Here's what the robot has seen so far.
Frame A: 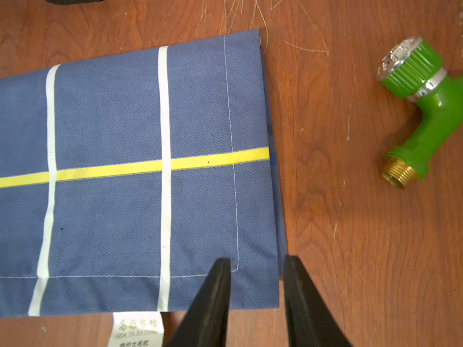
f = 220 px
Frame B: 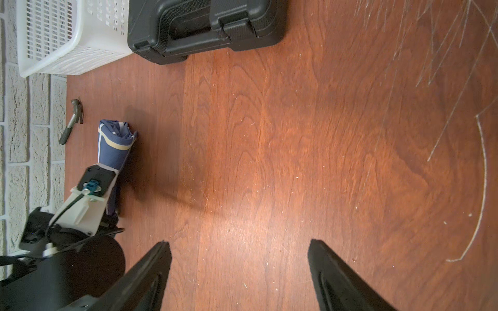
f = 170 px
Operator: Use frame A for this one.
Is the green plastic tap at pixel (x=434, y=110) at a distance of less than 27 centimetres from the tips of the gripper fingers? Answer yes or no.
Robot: yes
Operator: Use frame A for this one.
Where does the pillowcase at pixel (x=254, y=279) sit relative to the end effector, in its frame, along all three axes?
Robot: 1 centimetre left / 8 centimetres down / 5 centimetres forward
